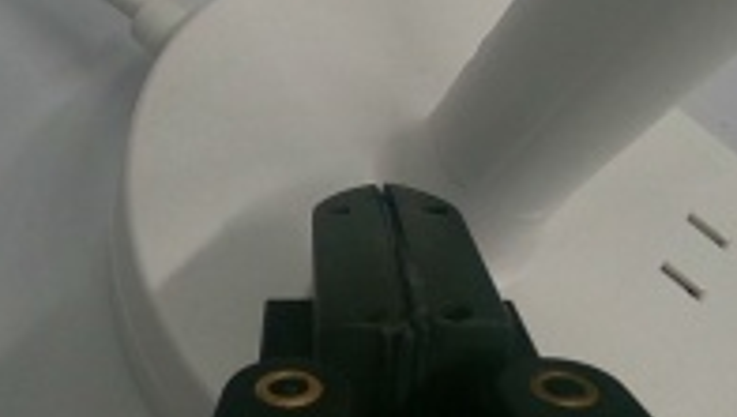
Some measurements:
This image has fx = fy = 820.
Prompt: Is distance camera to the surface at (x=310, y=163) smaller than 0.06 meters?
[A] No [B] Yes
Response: [A] No

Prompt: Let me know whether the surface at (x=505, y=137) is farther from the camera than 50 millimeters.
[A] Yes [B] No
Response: [A] Yes

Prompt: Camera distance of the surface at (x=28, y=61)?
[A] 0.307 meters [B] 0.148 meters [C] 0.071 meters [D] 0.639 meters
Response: [B] 0.148 meters

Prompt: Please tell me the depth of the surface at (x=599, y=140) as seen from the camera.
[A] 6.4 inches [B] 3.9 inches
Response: [B] 3.9 inches

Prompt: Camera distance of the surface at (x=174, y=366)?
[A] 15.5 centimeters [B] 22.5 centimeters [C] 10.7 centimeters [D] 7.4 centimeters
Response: [C] 10.7 centimeters

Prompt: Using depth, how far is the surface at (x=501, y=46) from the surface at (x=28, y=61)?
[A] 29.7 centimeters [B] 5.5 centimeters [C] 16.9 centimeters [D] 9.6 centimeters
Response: [D] 9.6 centimeters

